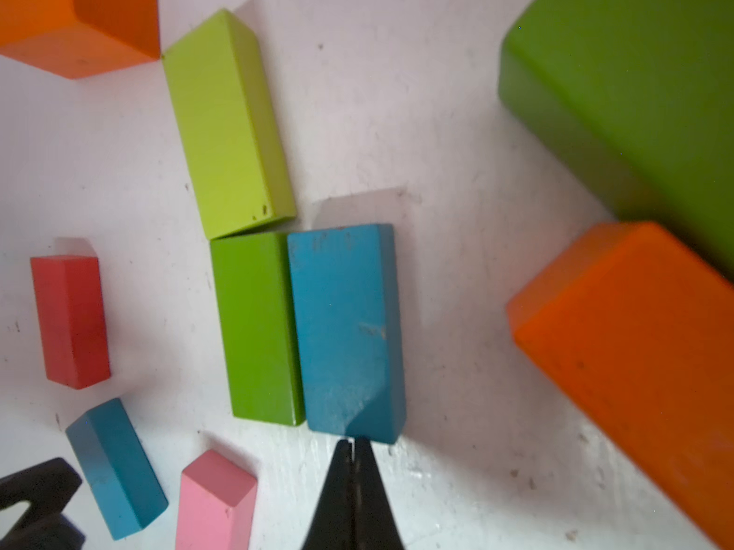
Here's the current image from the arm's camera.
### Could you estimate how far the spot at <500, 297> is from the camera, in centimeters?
8.9cm

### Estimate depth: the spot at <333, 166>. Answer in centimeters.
10.1cm

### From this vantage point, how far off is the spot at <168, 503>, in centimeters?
16.0cm

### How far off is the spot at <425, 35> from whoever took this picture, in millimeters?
86mm

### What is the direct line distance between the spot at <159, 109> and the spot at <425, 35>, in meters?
0.105m

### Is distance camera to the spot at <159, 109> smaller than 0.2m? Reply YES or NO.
YES

